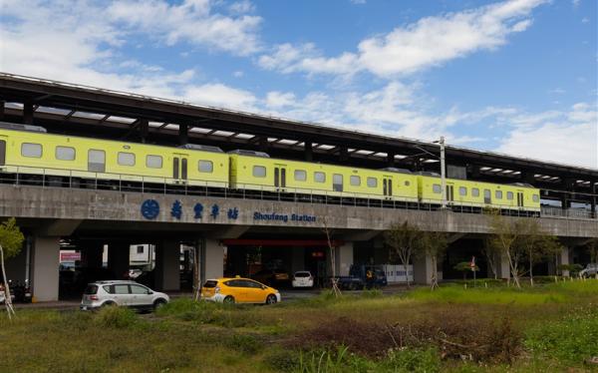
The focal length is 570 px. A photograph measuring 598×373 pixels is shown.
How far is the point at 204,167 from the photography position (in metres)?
36.5

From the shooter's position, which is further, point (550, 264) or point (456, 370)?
point (550, 264)

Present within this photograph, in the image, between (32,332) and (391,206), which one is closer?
(32,332)

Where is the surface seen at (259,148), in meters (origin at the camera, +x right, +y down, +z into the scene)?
(-3.45, -3.37, 50.34)

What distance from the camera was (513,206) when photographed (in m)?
53.6

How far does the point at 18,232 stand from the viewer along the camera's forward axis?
2331 cm

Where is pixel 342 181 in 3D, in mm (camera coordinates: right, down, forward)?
(3208, -406, 42469)

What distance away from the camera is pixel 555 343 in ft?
43.9

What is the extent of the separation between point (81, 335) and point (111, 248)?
42.8m

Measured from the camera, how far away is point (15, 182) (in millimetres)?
29938

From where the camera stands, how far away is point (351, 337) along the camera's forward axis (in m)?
13.2

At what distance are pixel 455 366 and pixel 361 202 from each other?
32693 millimetres

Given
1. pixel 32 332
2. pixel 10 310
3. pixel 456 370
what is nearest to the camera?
pixel 456 370

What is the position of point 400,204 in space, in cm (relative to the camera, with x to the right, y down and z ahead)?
(823, 150, 4672)

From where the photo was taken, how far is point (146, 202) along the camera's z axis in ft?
108

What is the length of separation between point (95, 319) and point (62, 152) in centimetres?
1582

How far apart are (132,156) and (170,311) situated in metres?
13.2

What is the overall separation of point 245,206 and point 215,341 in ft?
73.7

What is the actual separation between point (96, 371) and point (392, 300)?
17.9 m

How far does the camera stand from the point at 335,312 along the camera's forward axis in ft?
73.6

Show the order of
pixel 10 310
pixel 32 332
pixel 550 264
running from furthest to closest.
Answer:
1. pixel 550 264
2. pixel 10 310
3. pixel 32 332

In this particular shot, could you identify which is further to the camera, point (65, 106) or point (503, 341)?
point (65, 106)

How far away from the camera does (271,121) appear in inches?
1747
